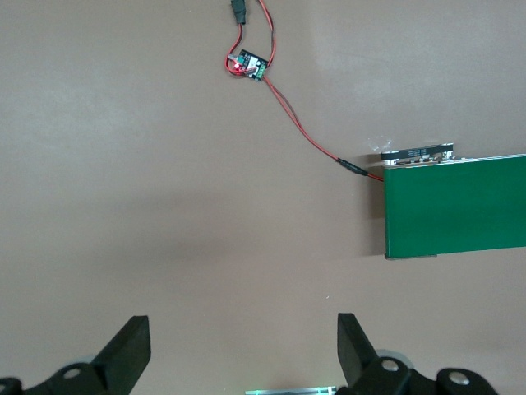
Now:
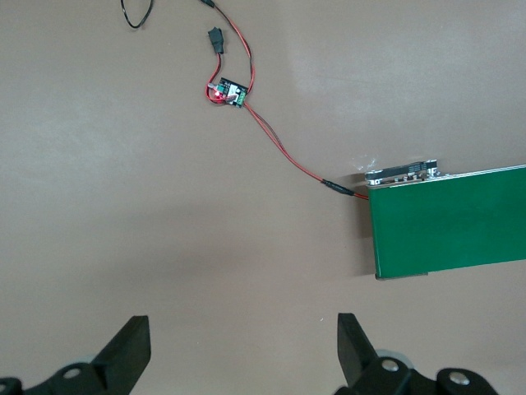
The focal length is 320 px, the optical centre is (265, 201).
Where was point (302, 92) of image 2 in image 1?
[322, 68]
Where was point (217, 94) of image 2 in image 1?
[236, 66]
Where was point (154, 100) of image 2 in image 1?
[172, 69]
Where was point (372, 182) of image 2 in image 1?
[389, 162]
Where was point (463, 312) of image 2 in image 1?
[466, 296]
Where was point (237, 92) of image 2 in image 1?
[258, 65]
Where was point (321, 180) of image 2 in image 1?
[336, 159]
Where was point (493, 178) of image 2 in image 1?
[509, 163]
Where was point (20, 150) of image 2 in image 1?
[33, 114]
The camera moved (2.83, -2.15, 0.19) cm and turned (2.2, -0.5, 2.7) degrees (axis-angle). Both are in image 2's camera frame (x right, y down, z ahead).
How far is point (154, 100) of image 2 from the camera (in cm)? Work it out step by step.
Same point in image 1: (172, 69)
Lens distortion: small
Corrected for the turn = (172, 69) rotated by (-2.2, 0.5, -2.7) degrees = (171, 88)
Disparity in x = 171 - 154 = 17 px
Pixels from centre = 171 - 265 = -94 px
Depth = (focal length * move right - pixels from centre * move ahead) / disparity = (320 * 2.83 - (-94) * 0.19) / 17 = (905.6 - (-17.86)) / 17 = 923.46 / 17 = 54.3 cm
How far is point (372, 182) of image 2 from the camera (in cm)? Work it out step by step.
Same point in image 1: (389, 162)
Lens distortion: small
Corrected for the turn = (389, 162) rotated by (-2.2, 0.5, -2.7) degrees = (390, 168)
Disparity in x = 390 - 372 = 18 px
Pixels from centre = 390 - 265 = 125 px
Depth = (focal length * move right - pixels from centre * move ahead) / disparity = (320 * 2.83 - 125 * 0.19) / 18 = (905.6 - 23.75) / 18 = 881.85 / 18 = 49.0 cm
